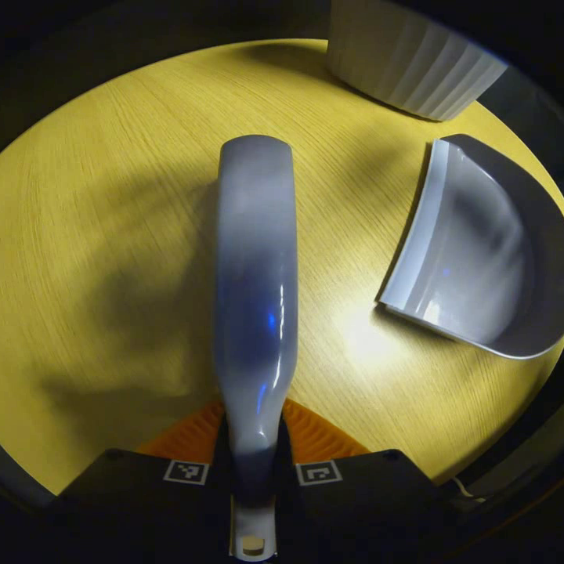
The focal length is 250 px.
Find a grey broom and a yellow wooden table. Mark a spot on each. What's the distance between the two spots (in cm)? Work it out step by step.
Grey broom: at (255, 266), depth ≈ 9.4 cm
Yellow wooden table: at (84, 258), depth ≈ 12.1 cm
Difference across the image ≈ 10.0 cm
Depth difference = 12.1 − 9.4 = 2.7 cm
Straight-line distance = √(difference across the image² + depth difference²) = √(10.0² + 2.7²) = 10.4 cm
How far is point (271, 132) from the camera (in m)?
0.142
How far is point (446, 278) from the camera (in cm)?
13.2
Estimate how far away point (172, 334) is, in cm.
11.8
